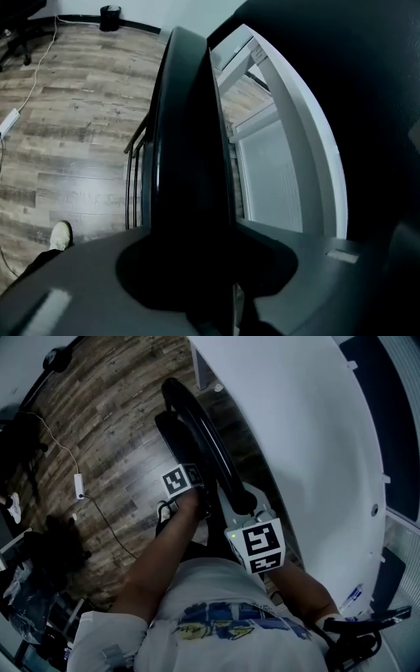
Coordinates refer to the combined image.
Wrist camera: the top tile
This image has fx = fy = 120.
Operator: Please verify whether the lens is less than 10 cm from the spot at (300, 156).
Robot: No.
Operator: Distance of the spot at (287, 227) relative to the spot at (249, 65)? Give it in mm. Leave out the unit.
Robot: 951
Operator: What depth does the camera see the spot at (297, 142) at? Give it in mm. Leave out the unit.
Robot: 222
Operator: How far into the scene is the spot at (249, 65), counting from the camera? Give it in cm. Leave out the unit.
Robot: 36.4
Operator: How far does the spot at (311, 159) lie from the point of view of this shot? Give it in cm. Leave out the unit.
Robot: 19.0
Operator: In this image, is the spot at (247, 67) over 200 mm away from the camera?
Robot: Yes.
